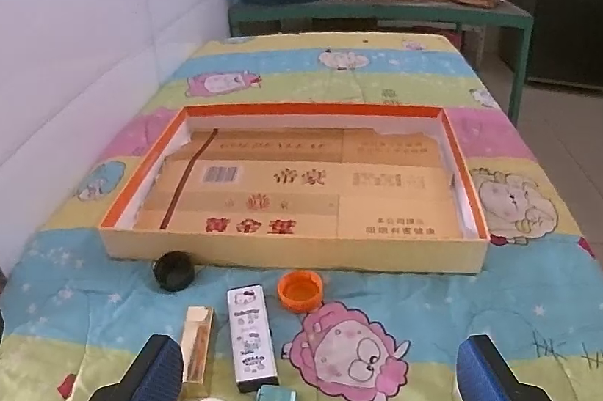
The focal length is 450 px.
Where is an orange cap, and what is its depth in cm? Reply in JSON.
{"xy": [300, 289], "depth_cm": 31.5}
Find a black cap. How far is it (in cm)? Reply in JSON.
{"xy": [174, 270], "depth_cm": 32.4}
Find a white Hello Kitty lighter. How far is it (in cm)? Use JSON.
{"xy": [251, 339], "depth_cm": 27.4}
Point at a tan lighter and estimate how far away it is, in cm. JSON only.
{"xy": [197, 350], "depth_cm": 26.0}
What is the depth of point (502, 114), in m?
0.554
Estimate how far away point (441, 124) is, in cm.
47.8
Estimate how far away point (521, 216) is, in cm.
38.1
